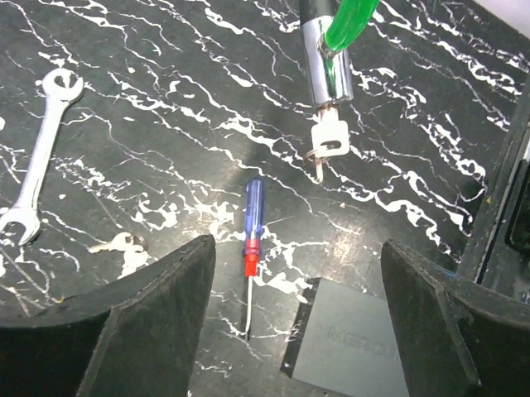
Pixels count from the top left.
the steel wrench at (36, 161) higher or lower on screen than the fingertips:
higher
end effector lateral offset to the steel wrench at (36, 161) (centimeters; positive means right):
-26
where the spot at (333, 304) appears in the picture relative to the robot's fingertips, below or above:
below
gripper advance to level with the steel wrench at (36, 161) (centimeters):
17
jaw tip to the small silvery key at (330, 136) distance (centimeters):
6
